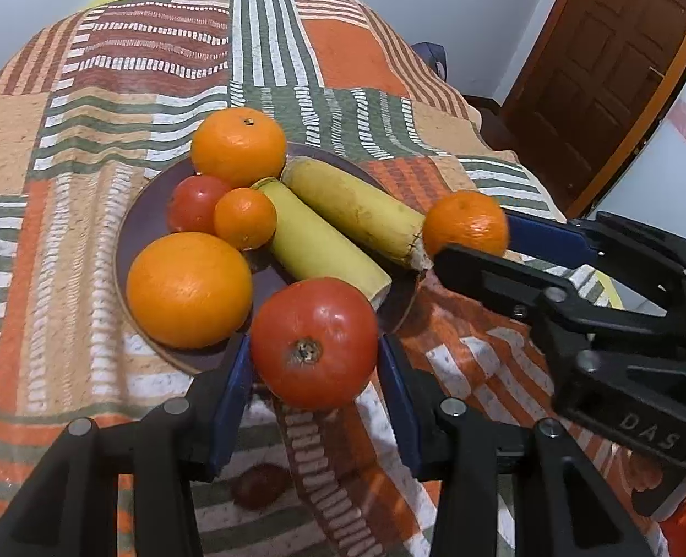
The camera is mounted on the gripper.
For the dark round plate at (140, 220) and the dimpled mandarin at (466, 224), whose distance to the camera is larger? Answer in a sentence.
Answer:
Of the dark round plate at (140, 220) and the dimpled mandarin at (466, 224), the more remote from the camera is the dark round plate.
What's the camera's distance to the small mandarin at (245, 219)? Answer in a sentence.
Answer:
The z-distance from the camera to the small mandarin at (245, 219) is 16.3 cm.
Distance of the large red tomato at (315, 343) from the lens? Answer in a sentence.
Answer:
Seen from the camera, the large red tomato at (315, 343) lies at a depth of 10.3 cm.
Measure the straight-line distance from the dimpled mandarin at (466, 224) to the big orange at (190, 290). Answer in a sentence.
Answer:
Between the dimpled mandarin at (466, 224) and the big orange at (190, 290), the distance is 11.6 cm.
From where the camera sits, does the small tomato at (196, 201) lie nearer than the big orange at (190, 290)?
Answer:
No.
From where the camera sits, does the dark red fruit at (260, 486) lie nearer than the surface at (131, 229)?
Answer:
Yes.
